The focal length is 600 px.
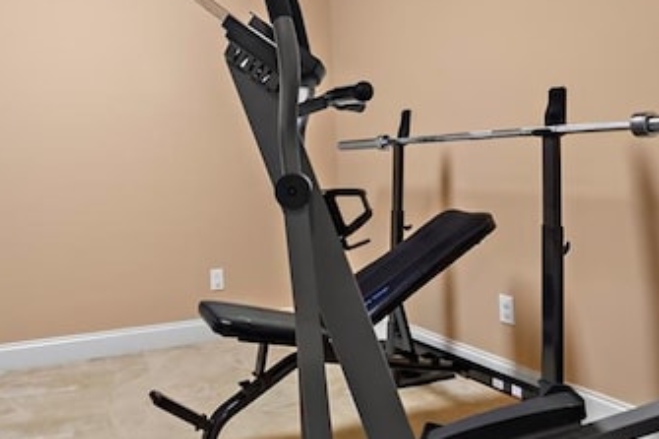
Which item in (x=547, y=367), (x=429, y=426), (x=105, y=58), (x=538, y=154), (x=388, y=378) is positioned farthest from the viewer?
(x=105, y=58)

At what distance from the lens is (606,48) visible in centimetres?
223

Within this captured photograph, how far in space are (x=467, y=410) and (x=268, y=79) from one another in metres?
1.84

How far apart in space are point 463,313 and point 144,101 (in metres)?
1.93

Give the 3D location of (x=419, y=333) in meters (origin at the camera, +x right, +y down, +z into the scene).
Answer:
(0.43, 0.56, 3.20)

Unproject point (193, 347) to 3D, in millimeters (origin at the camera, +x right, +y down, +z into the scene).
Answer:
(-746, 687, 3257)

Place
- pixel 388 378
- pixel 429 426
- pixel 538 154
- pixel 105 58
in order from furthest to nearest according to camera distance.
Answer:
1. pixel 105 58
2. pixel 538 154
3. pixel 429 426
4. pixel 388 378

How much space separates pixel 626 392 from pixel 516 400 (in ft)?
1.22

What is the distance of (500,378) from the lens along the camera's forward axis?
229 cm

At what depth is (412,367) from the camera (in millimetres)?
2579

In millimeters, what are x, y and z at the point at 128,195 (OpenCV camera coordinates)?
(-1081, -128, 3117)

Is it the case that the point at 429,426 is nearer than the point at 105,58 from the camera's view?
Yes

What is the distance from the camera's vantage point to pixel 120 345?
310cm

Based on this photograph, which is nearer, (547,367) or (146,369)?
(547,367)

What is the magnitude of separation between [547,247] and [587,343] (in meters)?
0.58

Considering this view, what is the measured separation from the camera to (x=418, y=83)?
3.06 metres

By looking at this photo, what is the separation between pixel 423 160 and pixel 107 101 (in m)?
1.66

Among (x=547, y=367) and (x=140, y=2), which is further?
(x=140, y=2)

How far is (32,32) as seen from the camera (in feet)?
9.26

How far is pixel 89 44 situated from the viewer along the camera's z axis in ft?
9.74

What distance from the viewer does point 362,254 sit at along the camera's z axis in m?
3.62

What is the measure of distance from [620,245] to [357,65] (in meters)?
1.75

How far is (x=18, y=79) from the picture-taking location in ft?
9.21
